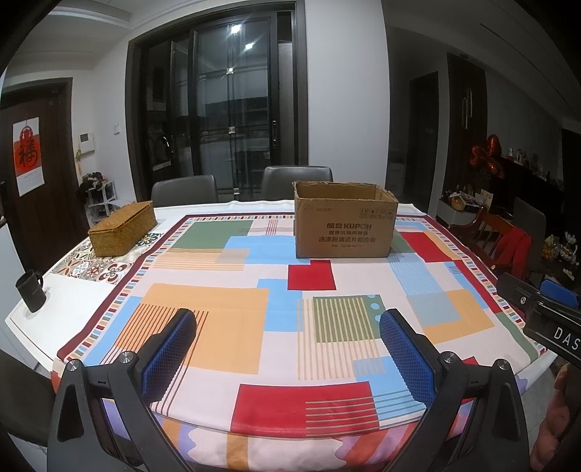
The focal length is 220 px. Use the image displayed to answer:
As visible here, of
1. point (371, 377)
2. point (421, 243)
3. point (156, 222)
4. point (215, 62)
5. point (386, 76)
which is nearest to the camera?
point (371, 377)

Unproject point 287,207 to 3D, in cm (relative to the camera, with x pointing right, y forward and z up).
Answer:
(-0.1, 85.5, 15.2)

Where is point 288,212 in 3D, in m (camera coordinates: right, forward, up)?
(0.001, 0.801, 0.122)

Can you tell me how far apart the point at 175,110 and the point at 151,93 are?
18.52 inches

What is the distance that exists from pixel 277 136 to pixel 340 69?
70.0cm

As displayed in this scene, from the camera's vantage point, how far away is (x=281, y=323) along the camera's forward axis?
0.356 m

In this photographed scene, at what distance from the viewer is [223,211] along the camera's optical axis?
0.844 meters

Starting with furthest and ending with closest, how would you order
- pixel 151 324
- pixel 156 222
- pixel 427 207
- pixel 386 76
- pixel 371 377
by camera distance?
pixel 427 207 → pixel 386 76 → pixel 156 222 → pixel 151 324 → pixel 371 377

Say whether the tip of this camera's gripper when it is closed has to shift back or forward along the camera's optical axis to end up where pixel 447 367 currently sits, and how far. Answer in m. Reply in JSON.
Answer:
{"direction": "back", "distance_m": 0.074}

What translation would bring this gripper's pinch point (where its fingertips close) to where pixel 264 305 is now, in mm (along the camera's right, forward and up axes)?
(-42, 264, -71)

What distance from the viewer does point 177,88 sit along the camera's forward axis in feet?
4.450

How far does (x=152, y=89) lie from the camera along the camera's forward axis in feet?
4.745

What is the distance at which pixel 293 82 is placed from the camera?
1279mm

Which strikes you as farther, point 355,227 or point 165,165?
point 165,165

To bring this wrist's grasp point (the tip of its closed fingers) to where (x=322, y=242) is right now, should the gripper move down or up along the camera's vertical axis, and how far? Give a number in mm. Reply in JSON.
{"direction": "up", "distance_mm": 44}

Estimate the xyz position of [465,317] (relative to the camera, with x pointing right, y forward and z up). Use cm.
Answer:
(34.8, 32.0, -14.0)

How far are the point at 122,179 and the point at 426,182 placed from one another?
12.079ft

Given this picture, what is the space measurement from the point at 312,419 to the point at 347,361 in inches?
4.08

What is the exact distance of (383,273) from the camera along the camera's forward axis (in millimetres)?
465

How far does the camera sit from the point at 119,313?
349 mm

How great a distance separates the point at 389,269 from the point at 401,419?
34.2 centimetres

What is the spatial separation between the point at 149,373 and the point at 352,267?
476mm

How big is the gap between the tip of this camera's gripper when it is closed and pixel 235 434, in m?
0.205

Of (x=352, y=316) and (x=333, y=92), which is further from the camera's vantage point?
(x=333, y=92)

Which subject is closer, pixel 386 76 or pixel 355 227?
pixel 355 227

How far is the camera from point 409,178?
10.378 ft

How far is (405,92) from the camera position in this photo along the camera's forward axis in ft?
8.586
